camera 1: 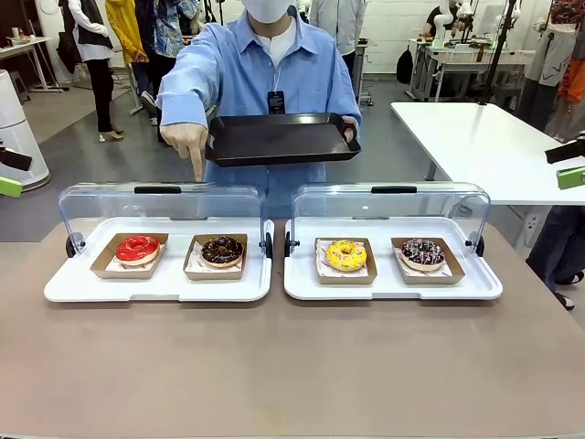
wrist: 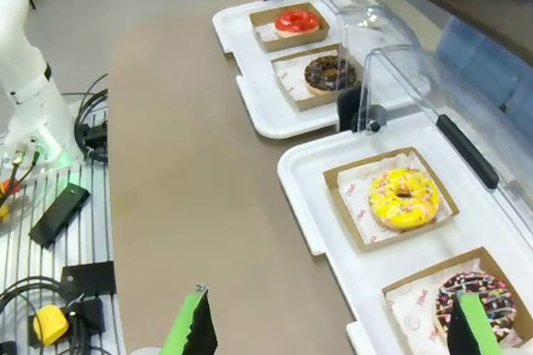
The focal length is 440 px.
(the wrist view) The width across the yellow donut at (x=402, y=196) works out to 9.0 centimetres.
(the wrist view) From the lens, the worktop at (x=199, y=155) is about 67.1 centimetres away.
